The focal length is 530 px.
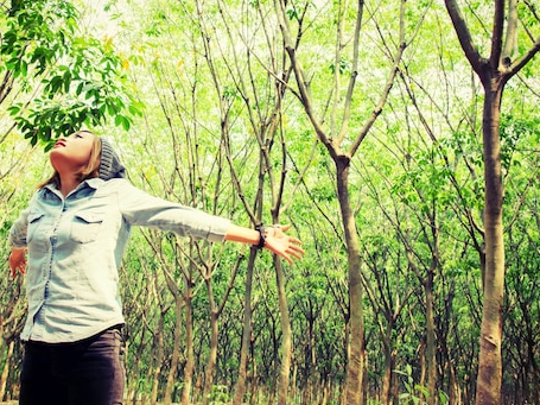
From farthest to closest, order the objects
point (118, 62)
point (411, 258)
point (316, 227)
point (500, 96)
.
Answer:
point (316, 227), point (411, 258), point (500, 96), point (118, 62)

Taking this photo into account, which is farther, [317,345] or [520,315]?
[317,345]

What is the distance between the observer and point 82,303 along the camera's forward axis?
1990 mm

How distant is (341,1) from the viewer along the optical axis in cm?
939

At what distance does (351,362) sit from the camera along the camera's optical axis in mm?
7434

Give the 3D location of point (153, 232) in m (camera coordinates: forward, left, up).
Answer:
(17.23, 3.80, -0.97)

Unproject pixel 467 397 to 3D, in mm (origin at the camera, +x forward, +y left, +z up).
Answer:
(26010, -9320, -9231)

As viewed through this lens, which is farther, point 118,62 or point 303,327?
point 303,327

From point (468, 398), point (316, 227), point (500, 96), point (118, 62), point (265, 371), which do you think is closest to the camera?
point (118, 62)

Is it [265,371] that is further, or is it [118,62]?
[265,371]

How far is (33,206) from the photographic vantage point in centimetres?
225

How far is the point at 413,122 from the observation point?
50.0 feet

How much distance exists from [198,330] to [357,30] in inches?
1088

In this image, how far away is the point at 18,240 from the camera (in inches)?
96.7

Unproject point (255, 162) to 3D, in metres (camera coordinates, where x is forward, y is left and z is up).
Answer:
(18.02, 0.49, 1.37)

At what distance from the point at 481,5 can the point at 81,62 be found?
10.6 metres

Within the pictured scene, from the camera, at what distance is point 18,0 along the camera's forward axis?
4.36 meters

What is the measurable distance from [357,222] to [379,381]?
24.4 m

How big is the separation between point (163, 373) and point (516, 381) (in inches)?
851

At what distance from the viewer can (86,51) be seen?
14.1 ft

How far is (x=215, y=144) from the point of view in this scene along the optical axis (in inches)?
617

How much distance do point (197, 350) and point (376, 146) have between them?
2322cm

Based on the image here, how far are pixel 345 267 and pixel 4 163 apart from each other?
40.7ft
